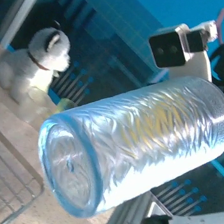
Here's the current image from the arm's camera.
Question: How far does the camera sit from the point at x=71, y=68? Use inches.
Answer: 33.9

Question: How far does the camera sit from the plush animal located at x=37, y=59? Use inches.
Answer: 26.1

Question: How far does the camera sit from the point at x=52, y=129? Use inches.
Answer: 5.9

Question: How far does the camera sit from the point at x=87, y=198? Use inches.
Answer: 5.5

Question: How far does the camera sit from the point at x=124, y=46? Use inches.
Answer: 30.8

